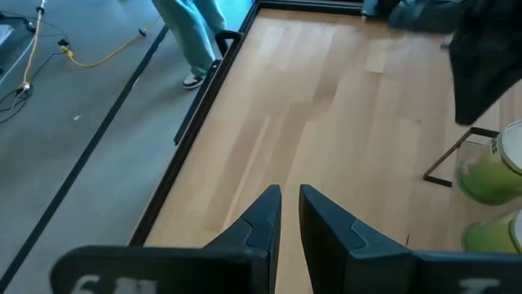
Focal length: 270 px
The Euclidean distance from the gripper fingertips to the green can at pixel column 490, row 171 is 31.3 cm.
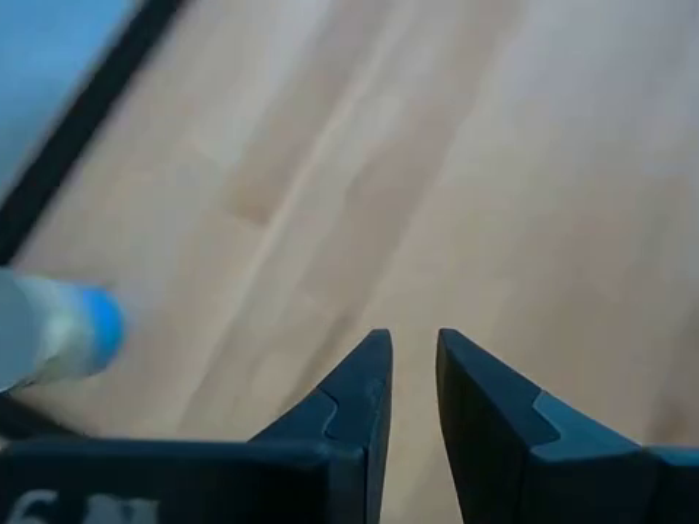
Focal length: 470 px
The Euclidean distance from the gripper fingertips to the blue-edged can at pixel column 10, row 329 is 23.9 cm.
